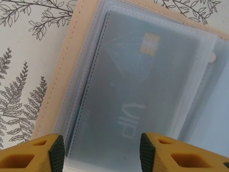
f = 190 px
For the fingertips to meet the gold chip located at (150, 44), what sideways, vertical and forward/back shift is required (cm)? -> right 2.6 centimetres, up 4.2 centimetres and forward 2.9 centimetres
